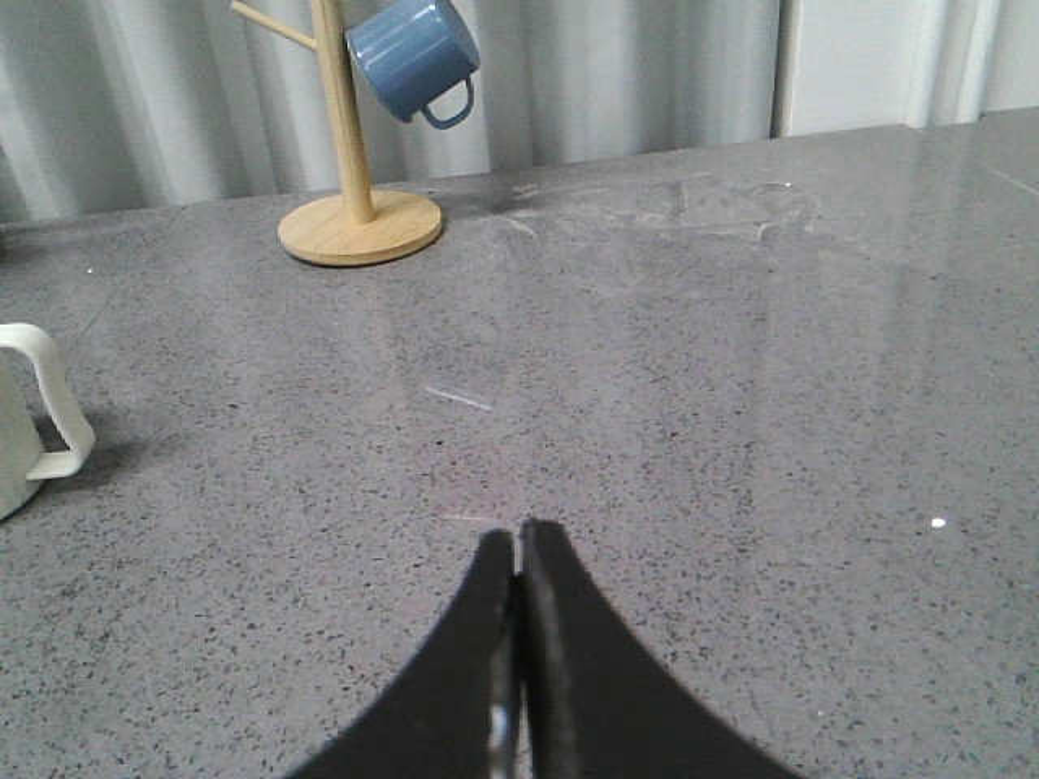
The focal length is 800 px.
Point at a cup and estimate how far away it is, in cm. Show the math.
Position in the image: (413, 49)
Opposite edges: (375, 93), (469, 36)
Apparent span = sqrt((469 - 375)^2 + (93 - 36)^2) = 110 px
True span: about 7.7 cm
Distance from the camera = focal length * true span / apparent span = 800 * 7.7 / 110 = 56.0 cm
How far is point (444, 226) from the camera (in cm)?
64.2
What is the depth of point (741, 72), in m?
0.743
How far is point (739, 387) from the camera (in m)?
0.414
